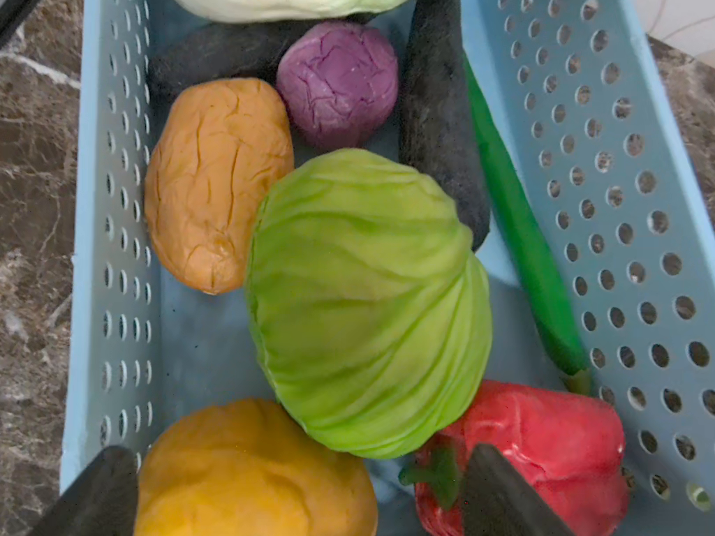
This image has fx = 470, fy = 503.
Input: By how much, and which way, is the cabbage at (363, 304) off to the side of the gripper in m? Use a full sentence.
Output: With respect to the gripper tips, the lateral displacement of the cabbage at (363, 304) is 0.020m right.
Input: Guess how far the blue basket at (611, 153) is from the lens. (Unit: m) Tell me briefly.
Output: The depth of the blue basket at (611, 153) is 0.191m.
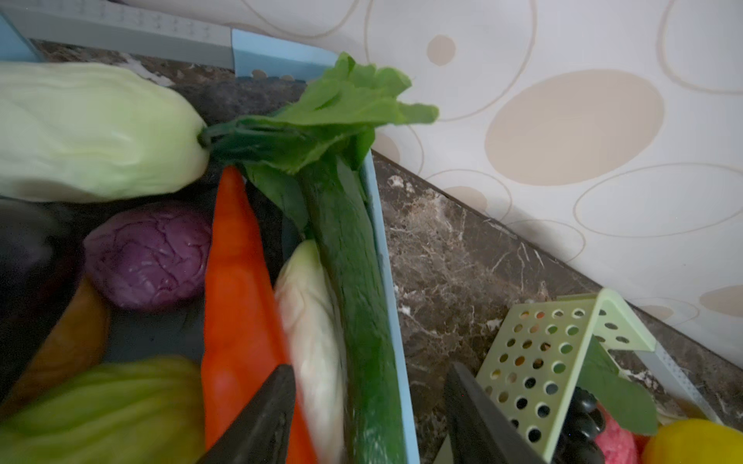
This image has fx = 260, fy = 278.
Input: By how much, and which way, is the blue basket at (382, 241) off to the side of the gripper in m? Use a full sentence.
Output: With respect to the gripper tips, the lateral displacement of the blue basket at (382, 241) is 0.009m right.
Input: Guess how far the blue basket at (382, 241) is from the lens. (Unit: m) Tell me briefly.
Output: The depth of the blue basket at (382, 241) is 0.133m.
